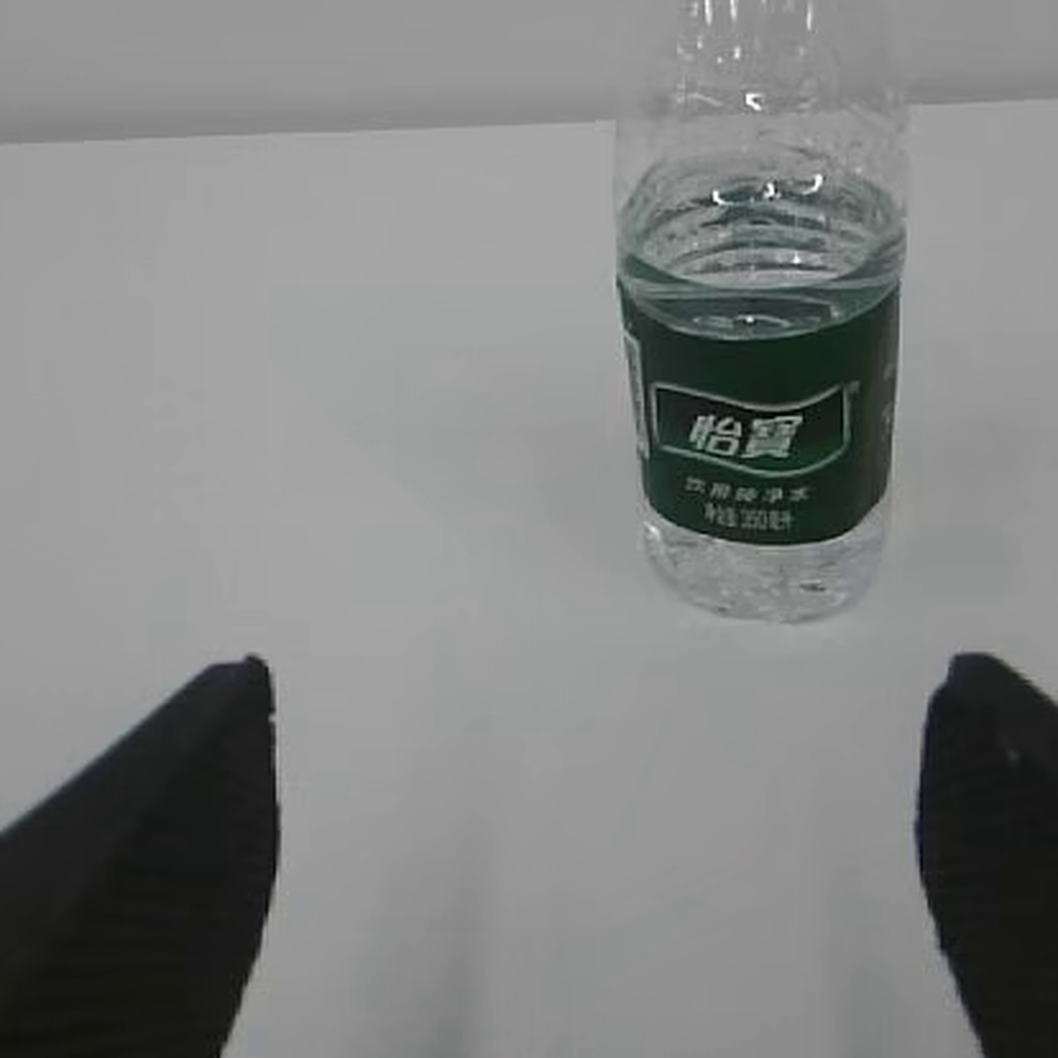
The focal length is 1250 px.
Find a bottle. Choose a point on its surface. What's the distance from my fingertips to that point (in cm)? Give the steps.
Where the fingertips would meet: at (588, 699), depth ≈ 12.1 cm
Bottle: at (762, 118), depth ≈ 23.2 cm
Forward = object depth - fingertip depth = 23.2 - 12.1 = 11.1 cm
Right of the fingertips ≈ 3.1 cm
Down from the fingertips ≈ -8.4 cm
Distance = sqrt(forward^2 + right^2 + down^2) = sqrt(11.1^2 + 3.1^2 + (-8.4)^2) = 14.3 cm
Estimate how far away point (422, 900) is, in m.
0.24
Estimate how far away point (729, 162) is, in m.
0.23
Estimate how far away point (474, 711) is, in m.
0.28
